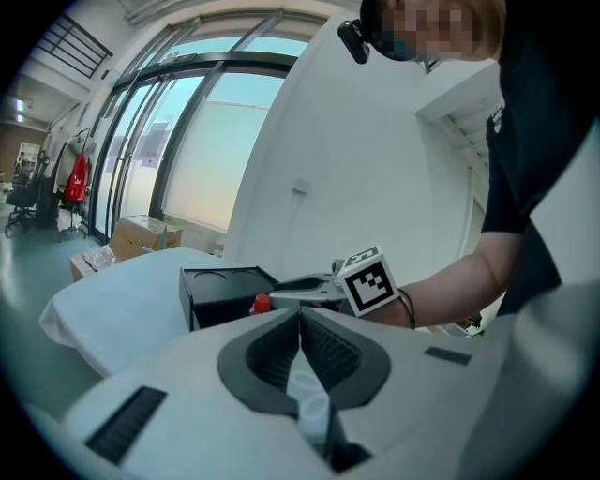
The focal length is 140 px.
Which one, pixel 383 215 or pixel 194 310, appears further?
pixel 383 215

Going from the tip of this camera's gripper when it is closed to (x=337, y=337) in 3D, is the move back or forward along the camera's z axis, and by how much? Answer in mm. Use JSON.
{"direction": "back", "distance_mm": 47}

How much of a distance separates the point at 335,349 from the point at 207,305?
0.893 feet

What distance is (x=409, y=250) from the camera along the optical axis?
99.8 centimetres

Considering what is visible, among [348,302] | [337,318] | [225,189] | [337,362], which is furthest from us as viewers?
[225,189]

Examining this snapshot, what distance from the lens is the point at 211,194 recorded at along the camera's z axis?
1.141m

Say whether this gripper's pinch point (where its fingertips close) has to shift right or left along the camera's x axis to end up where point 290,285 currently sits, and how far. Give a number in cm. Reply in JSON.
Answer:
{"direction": "left", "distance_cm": 2.9}

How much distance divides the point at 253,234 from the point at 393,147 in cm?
125.2

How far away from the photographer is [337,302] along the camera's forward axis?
0.189 metres

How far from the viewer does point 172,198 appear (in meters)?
1.102

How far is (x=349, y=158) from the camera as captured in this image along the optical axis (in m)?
0.872

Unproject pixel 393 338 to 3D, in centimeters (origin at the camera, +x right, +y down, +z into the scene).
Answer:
(4.5, 4.8, 5.3)

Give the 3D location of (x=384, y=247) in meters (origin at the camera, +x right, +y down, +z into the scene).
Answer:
(0.631, 0.064, 0.973)

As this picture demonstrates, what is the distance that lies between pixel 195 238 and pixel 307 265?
1285 millimetres

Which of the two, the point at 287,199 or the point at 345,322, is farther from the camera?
the point at 287,199

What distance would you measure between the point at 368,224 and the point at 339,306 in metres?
0.885

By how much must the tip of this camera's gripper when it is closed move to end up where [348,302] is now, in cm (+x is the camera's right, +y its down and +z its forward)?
(5.8, 3.4, 7.2)

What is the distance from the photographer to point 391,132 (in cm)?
87.3

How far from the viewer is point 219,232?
1352mm

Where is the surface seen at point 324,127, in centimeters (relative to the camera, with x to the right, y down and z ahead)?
(16.7, -78.7, 82.7)

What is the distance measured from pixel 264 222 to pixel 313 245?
347mm

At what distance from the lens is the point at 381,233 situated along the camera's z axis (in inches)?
37.69

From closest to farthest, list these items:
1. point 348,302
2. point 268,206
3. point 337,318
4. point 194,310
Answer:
point 337,318 → point 348,302 → point 194,310 → point 268,206

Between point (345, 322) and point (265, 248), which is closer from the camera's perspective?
point (345, 322)

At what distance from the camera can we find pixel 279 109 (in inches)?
30.31

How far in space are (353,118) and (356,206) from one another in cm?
69.2

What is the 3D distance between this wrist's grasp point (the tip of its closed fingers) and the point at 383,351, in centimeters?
7.0
